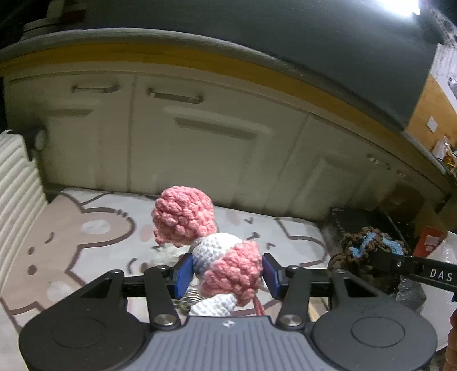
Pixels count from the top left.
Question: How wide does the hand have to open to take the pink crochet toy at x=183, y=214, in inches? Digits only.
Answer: 1.9

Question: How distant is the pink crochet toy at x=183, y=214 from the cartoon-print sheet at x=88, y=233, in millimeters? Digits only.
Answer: 338

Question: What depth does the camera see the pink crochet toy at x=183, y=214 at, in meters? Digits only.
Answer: 0.151

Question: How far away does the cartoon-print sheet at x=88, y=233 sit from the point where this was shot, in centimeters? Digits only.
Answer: 36.7

